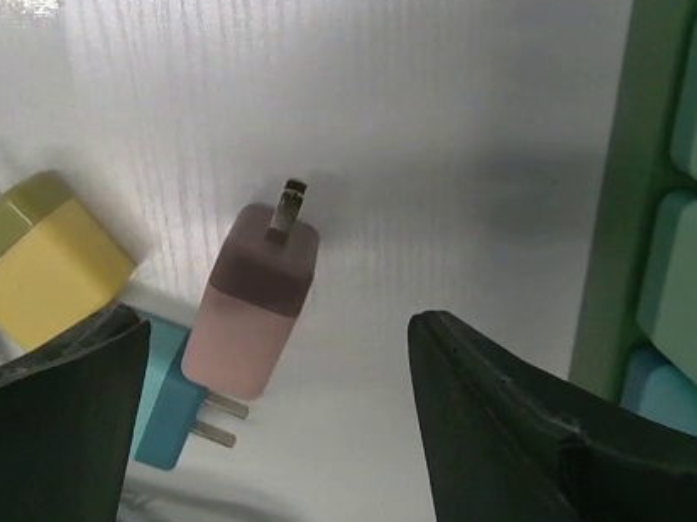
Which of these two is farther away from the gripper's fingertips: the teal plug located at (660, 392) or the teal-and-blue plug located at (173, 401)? the teal plug
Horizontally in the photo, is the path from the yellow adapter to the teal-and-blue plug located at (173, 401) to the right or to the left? right
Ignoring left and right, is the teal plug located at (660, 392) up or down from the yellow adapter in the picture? down
